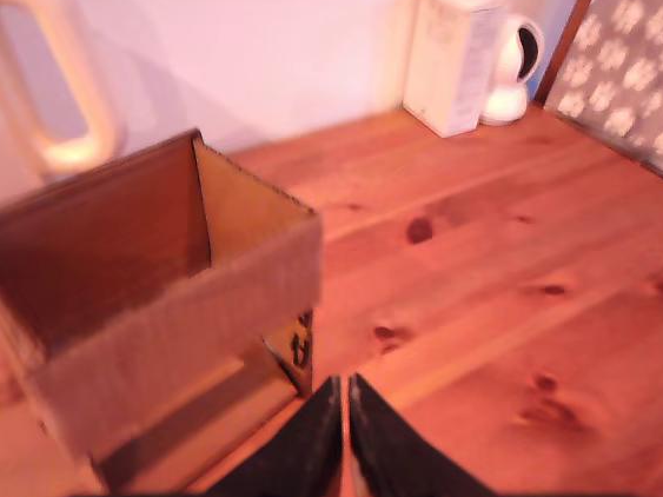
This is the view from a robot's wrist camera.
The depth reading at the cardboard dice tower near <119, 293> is 37 cm.
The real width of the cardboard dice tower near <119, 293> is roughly 16 cm.
